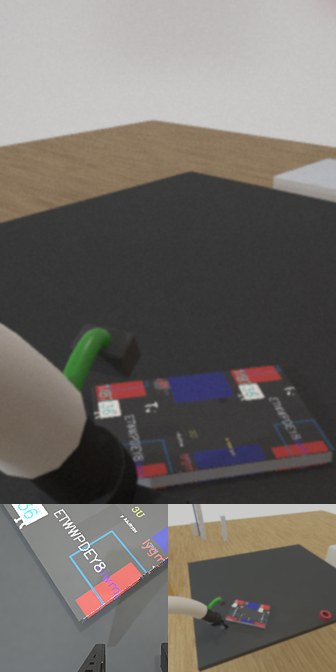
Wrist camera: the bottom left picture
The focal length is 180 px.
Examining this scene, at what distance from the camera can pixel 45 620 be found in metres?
0.14

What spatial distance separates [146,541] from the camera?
0.12 metres

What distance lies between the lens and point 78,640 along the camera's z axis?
0.13 metres

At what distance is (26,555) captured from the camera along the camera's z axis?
151 mm

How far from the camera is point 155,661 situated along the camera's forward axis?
0.12 metres
